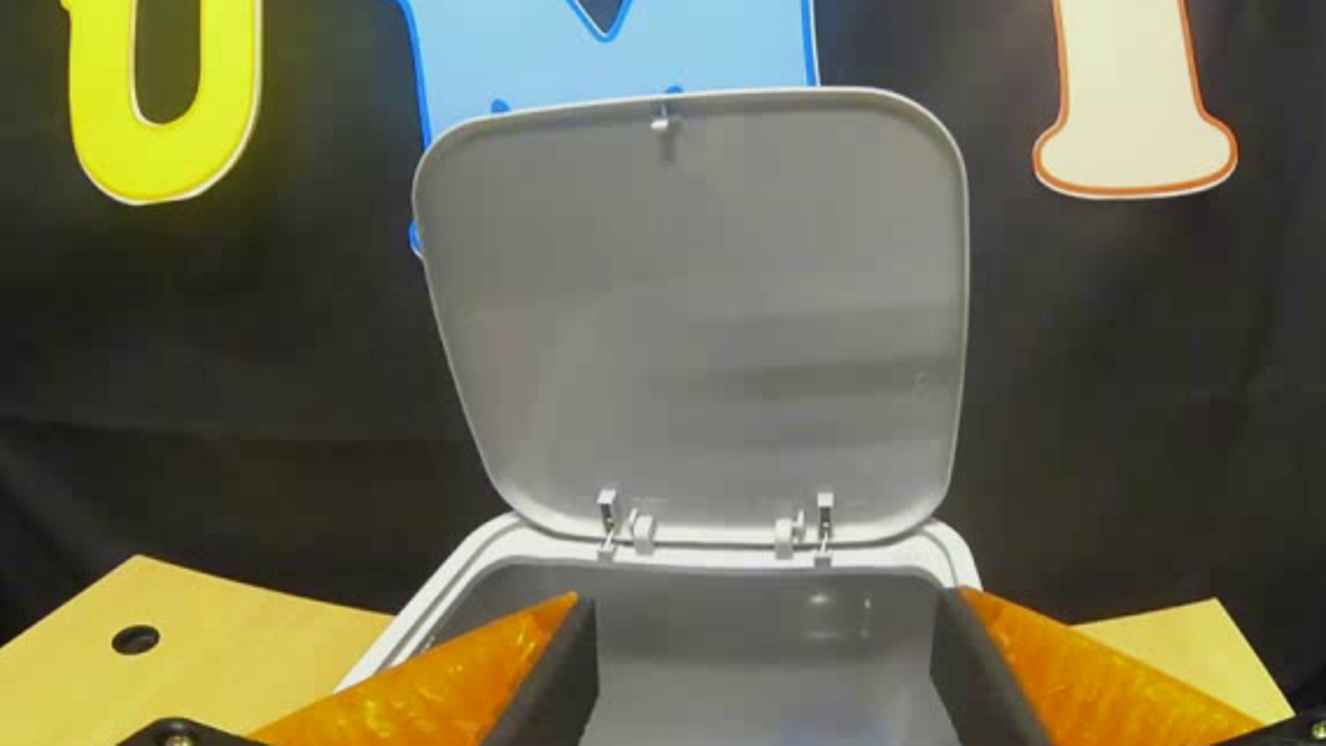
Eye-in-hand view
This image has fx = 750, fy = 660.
Quick check: width of the lid located at <697, 308>?
Answer:
19.6 cm.
